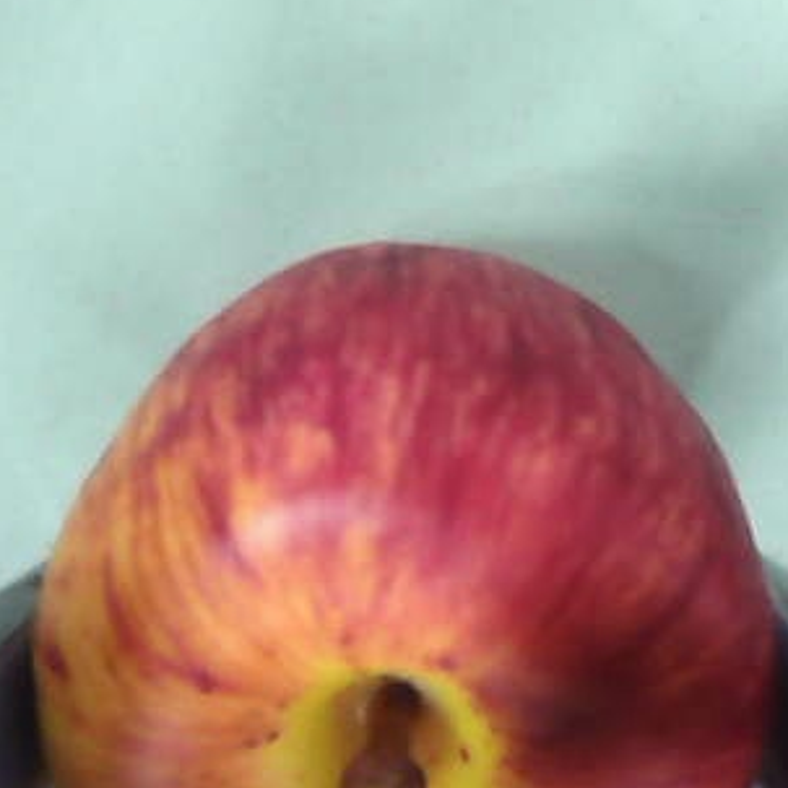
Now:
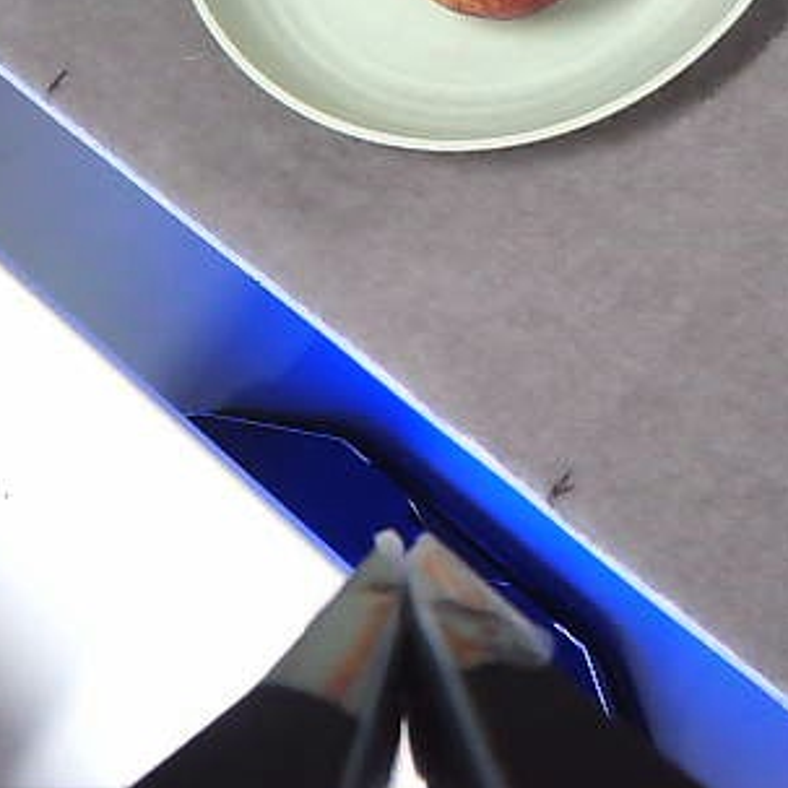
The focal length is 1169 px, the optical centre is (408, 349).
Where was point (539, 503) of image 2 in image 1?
out of view
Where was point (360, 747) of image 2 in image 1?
on the gripper
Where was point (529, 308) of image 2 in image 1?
out of view
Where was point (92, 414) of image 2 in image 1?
out of view
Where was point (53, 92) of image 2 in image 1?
out of view
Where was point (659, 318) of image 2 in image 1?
out of view
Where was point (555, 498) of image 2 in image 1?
out of view
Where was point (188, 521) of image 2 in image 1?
out of view
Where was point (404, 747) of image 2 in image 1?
moved
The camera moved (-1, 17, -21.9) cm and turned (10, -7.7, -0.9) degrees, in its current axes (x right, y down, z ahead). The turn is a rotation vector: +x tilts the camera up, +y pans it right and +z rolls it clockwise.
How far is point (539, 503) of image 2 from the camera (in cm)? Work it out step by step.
Same point in image 1: out of view, so can't triangulate
Estimated depth ≈ 34.2 cm
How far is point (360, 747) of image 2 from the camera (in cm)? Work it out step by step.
Same point in image 1: it moves with the camera, so can't triangulate
Estimated depth ≈ 9.4 cm
